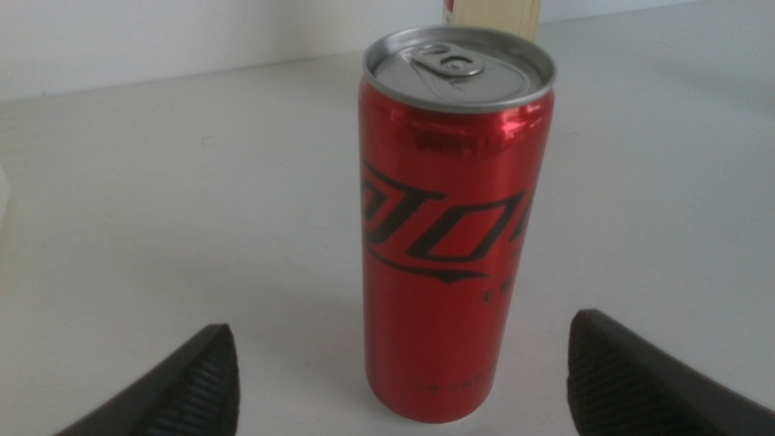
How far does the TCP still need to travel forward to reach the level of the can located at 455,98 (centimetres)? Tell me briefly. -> About 3.3 centimetres, forward only.
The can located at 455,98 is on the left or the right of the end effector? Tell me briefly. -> I'd say right.
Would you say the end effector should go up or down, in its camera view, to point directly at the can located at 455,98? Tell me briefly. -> Up from the camera's view.
